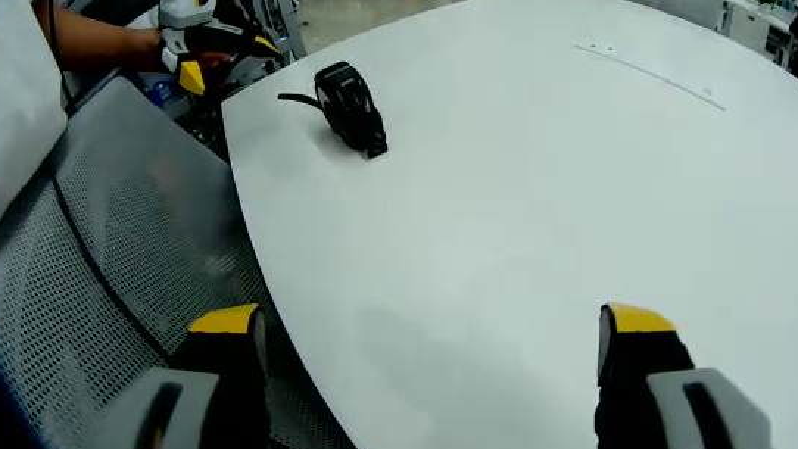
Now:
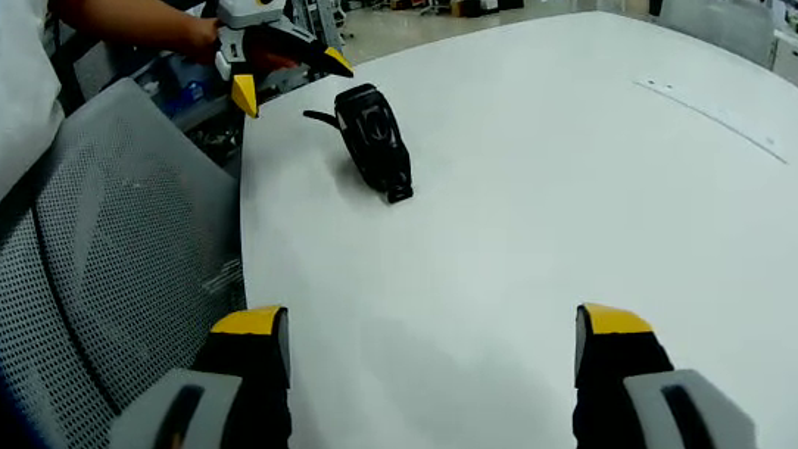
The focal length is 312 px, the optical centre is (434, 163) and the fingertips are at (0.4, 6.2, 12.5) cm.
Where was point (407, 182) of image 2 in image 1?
[382, 139]
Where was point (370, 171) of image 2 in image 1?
[349, 133]
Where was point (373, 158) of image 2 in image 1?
[351, 122]
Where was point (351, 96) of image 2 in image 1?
[328, 73]
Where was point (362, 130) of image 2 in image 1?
[342, 99]
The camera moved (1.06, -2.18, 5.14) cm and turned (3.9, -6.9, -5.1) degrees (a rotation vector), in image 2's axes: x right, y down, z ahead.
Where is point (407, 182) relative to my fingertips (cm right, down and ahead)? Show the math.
Same point in image 1: (382, 139)
Lens distortion: small
Corrected for the turn = (382, 139) rotated by (-3.9, 6.9, 5.1) degrees = (421, 158)
Shift in y = 158 - 182 = -24 px
Pixels from centre = 158 - 163 = -5 px
Depth = (focal length * move down - pixels from centre * move ahead) / shift = (312 * (-2.18) - (-5) * 5.14) / (-24) = (-680.16 - (-25.7)) / (-24) = -654.46 / (-24) = 27.3 cm
Right of the camera = (x - centre x) * depth / focal length = (407 - 434) * 27.3 / 312 = -2.4 cm
Down from the camera = (y - centre y) * depth / focal length = (182 - 163) * 27.3 / 312 = 1.7 cm
Offset = (right, down, depth) - fingertips = (-2.4, 1.7, 27.3) - (0.4, 6.2, 12.5) = (-2.8, -4.5, 14.8) cm
Would closing now pinch that exact spot? no
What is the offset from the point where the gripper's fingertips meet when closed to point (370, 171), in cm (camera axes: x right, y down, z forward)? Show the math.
Same point in image 1: (349, 133)
Lens distortion: small
Corrected for the turn = (349, 133) rotated by (-3.9, 6.9, 5.1) degrees = (390, 149)
Shift in y = 149 - 171 = -22 px
Pixels from centre = 149 - 163 = -14 px
Depth = (focal length * move down - pixels from centre * move ahead) / shift = (312 * (-2.18) - (-14) * 5.14) / (-22) = (-680.16 - (-71.96)) / (-22) = -608.2 / (-22) = 27.6 cm
Right of the camera = (x - centre x) * depth / focal length = (370 - 434) * 27.6 / 312 = -5.7 cm
Down from the camera = (y - centre y) * depth / focal length = (171 - 163) * 27.6 / 312 = 0.7 cm
Offset = (right, down, depth) - fingertips = (-5.7, 0.7, 27.6) - (0.4, 6.2, 12.5) = (-6.1, -5.5, 15.1) cm
Would closing now pinch that exact spot? no
